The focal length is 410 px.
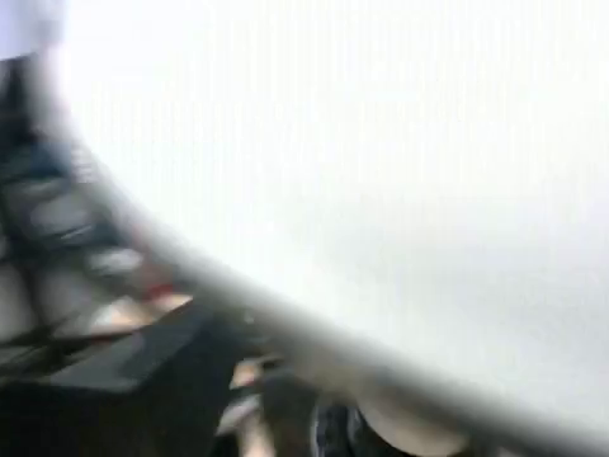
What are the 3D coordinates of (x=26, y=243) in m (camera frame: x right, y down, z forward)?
(-0.356, 0.019, 0.547)

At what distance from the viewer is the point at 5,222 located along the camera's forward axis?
52.7 cm

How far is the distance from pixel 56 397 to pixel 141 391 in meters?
0.016

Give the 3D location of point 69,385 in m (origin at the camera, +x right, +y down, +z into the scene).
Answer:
(-0.029, 0.020, 0.053)

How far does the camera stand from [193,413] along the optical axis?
76 millimetres

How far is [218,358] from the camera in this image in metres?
0.086

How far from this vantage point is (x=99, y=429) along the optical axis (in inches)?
2.00

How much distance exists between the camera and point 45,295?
58.5cm

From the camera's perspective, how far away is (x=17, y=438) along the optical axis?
40mm

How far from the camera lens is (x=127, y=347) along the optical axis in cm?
7.0

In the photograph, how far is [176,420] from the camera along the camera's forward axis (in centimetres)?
7.0

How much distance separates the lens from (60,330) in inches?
24.23

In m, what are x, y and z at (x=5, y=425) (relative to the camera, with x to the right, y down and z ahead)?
(-0.027, 0.018, 0.039)
